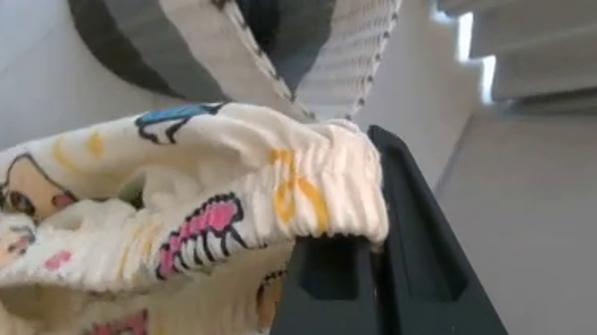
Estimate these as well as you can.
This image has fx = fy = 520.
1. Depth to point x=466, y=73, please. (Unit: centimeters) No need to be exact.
151 cm.
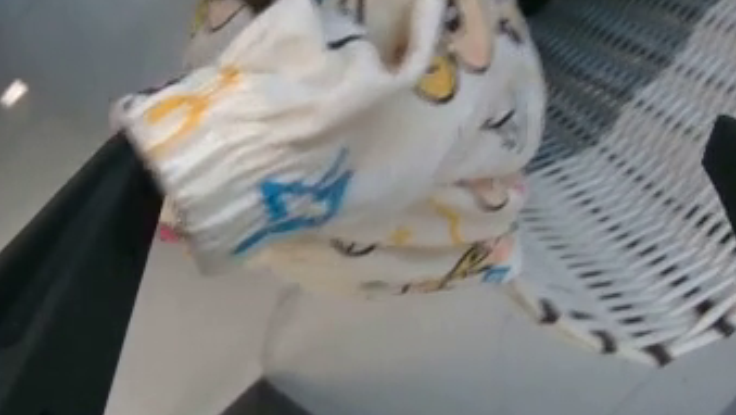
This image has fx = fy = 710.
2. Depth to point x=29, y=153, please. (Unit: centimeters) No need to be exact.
63 cm.
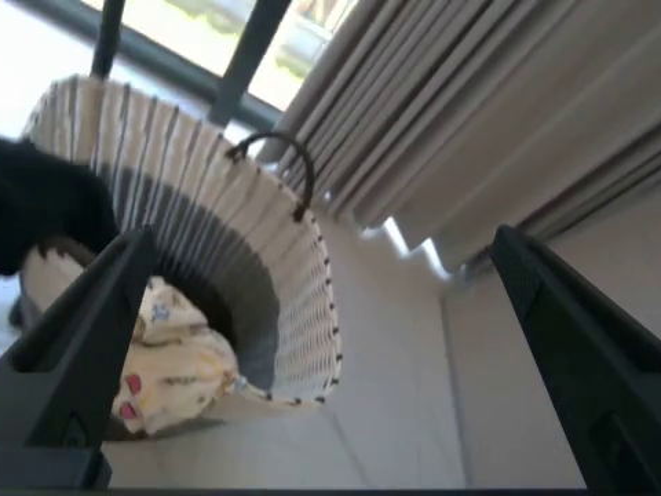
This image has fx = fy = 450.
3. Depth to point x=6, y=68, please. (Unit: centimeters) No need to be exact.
95 cm.
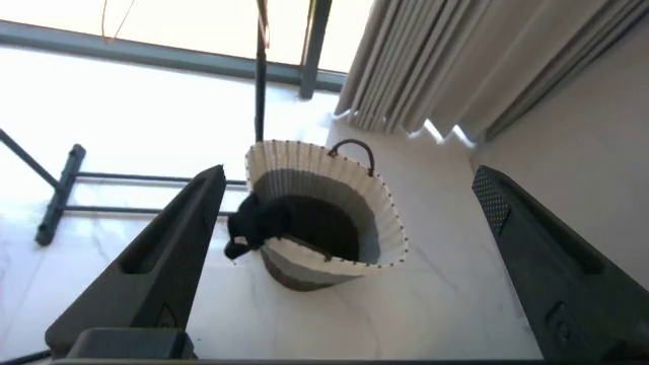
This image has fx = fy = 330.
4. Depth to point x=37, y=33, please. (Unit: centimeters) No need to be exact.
124 cm.
